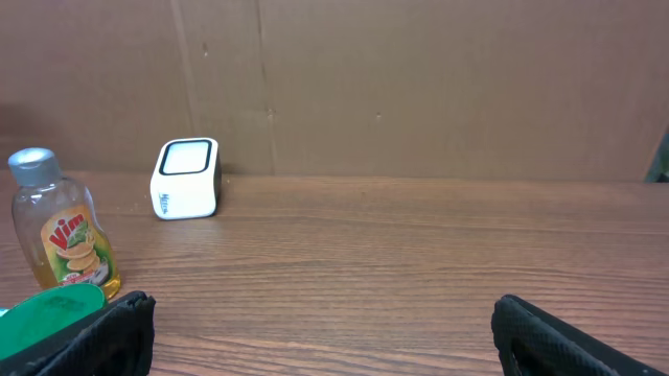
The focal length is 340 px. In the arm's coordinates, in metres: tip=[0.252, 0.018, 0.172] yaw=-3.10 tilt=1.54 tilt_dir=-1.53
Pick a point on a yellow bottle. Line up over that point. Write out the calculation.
Yellow bottle: at (64, 240)
Where the gripper would land: below the picture
Error right in the picture ~ -0.247 m
Error up in the picture ~ 0.181 m
Picture right, in the arm's axes = (cos(yaw), sin(yaw)) = (cos(-3.10), sin(-3.10)) = (-0.999, -0.042)
Picture up, in the arm's axes = (-sin(yaw), cos(yaw)) = (0.042, -0.999)
Move = error right * picture right + error up * picture up = -0.247 * (-0.999, -0.042) + 0.181 * (0.042, -0.999) = (0.254, -0.170) m
Goal = tip + move = (0.252, 0.018) + (0.254, -0.170) = (0.506, -0.152) m
Distance to move = sqrt(0.254**2 + (-0.170)**2) = 0.306 m
Already lined up (within 0.02 m)? 0.306 >= 0.02, so no
